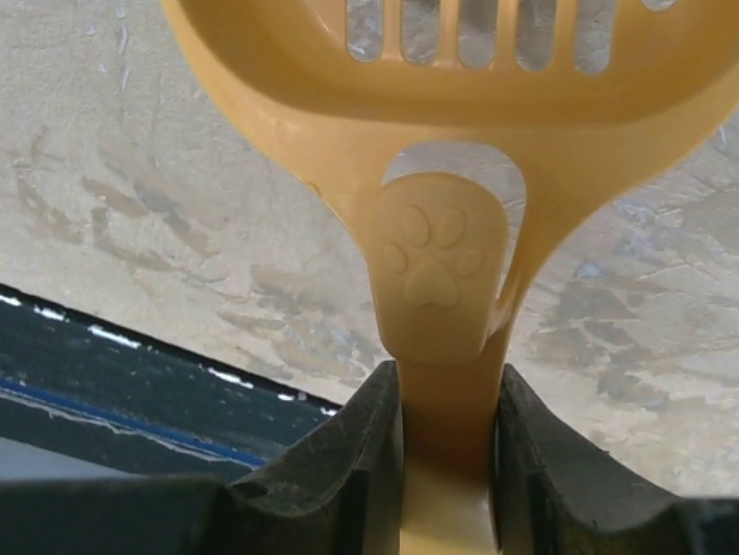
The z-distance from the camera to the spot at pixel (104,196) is 195 mm.
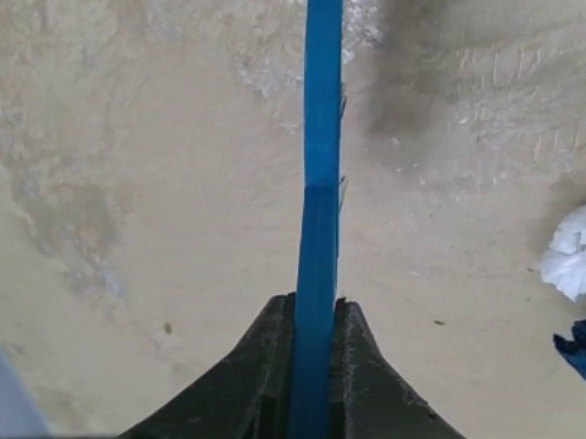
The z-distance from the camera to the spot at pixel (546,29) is 208 mm.
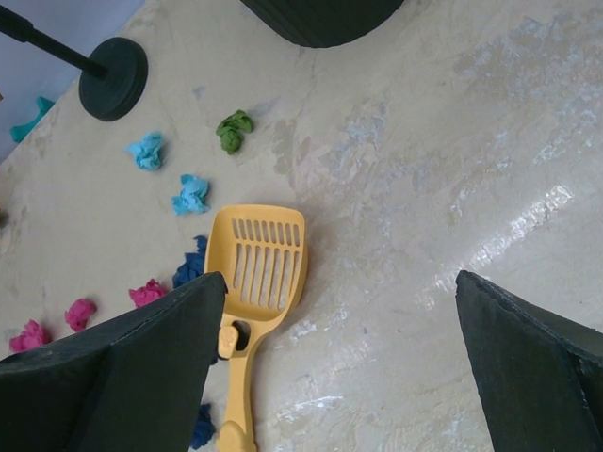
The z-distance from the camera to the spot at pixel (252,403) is 391 mm.
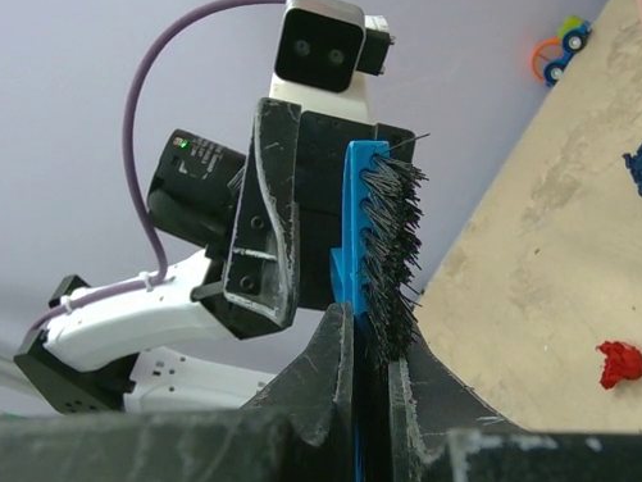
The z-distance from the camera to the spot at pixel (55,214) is 788 mm.
